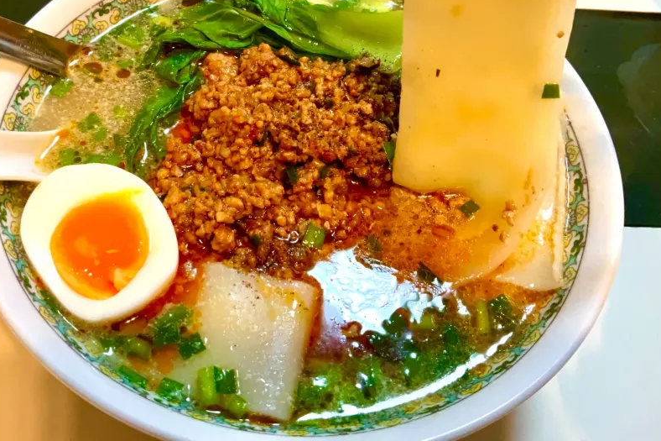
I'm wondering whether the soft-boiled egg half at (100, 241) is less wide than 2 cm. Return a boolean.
False
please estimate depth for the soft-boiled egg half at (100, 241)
Somewhere near 21 cm.
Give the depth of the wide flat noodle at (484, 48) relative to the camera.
Its depth is about 21 cm.
